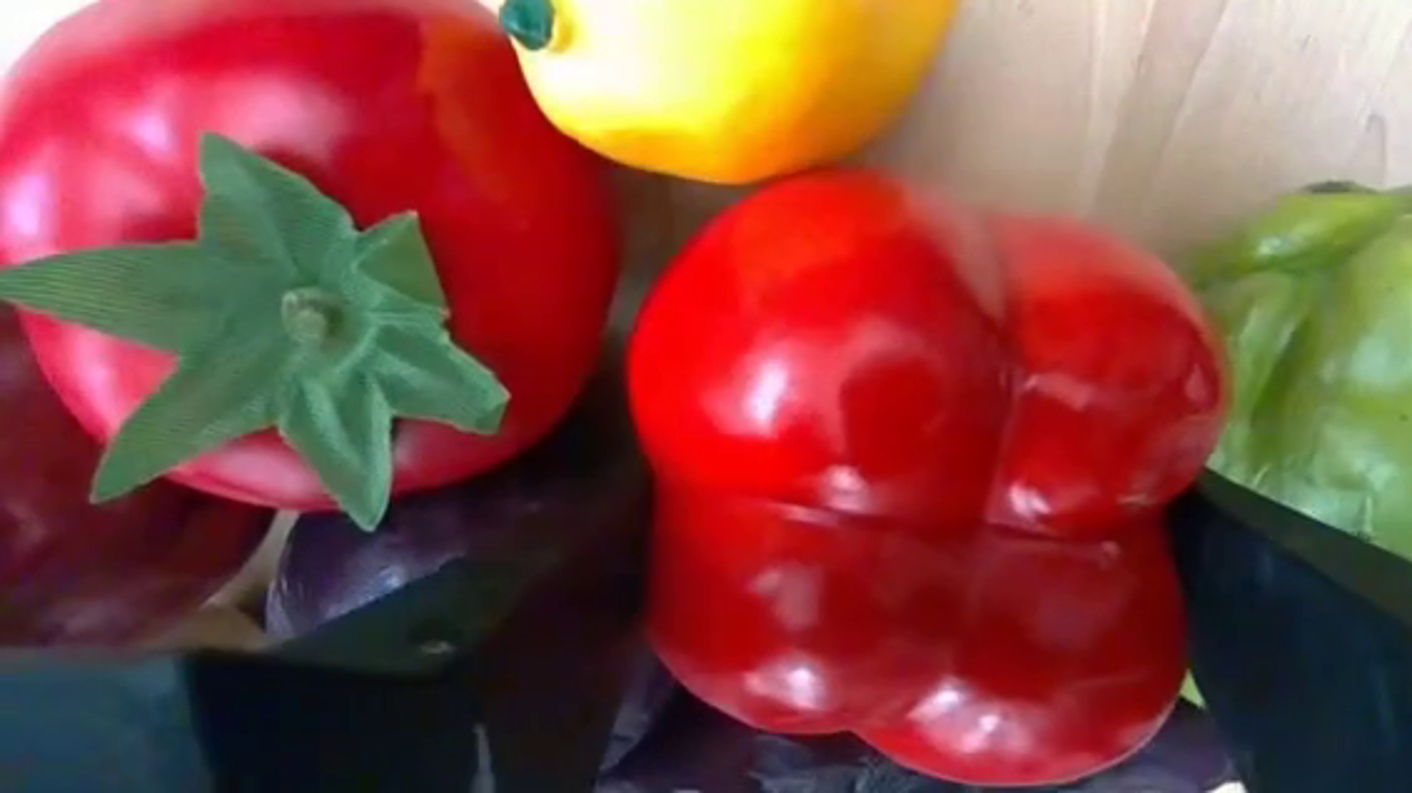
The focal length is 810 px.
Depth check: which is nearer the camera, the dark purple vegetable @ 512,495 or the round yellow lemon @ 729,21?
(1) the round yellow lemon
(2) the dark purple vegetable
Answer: 1
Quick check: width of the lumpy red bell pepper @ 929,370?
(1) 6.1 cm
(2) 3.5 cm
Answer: 1
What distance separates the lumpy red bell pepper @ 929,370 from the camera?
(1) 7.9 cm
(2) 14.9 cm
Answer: 1
